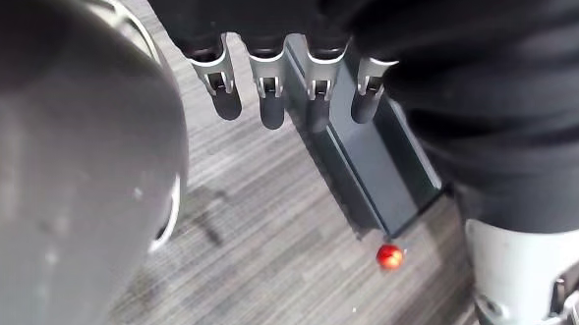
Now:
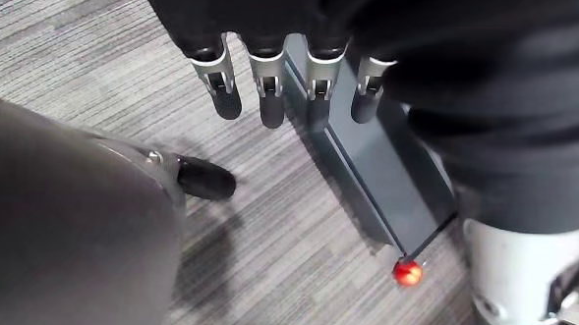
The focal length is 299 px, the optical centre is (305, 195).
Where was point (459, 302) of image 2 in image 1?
[437, 288]
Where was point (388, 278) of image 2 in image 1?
[372, 262]
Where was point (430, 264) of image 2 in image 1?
[410, 251]
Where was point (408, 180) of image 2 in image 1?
[392, 166]
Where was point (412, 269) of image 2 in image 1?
[394, 253]
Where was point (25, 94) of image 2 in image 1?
hidden
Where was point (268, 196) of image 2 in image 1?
[264, 179]
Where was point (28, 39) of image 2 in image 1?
hidden
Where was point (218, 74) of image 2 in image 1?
on the gripper
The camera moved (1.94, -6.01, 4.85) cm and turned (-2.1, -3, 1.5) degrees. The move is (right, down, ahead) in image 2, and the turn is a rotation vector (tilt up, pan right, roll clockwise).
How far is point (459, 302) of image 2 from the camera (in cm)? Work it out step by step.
Match in image 1: (437, 288)
Lens distortion: small
With the camera's turn undone = (437, 288) rotated by (2.1, 3, -1.5) degrees = (457, 275)
Shift in y = 275 - 302 = -27 px
Pixels from centre = 275 - 195 = 80 px
Depth = (focal length * move down - pixels from centre * move ahead) / shift = (299 * (-6.01) - 80 * 4.85) / (-27) = (-1796.99 - 388) / (-27) = -2184.99 / (-27) = 80.9 cm
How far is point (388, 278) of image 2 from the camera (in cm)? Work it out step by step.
Match in image 1: (372, 262)
Lens distortion: small
With the camera's turn undone = (372, 262) rotated by (2.1, 3, -1.5) degrees = (390, 249)
Shift in y = 249 - 278 = -29 px
Pixels from centre = 249 - 195 = 54 px
Depth = (focal length * move down - pixels from centre * move ahead) / shift = (299 * (-6.01) - 54 * 4.85) / (-29) = (-1796.99 - 261.9) / (-29) = -2058.89 / (-29) = 71.0 cm
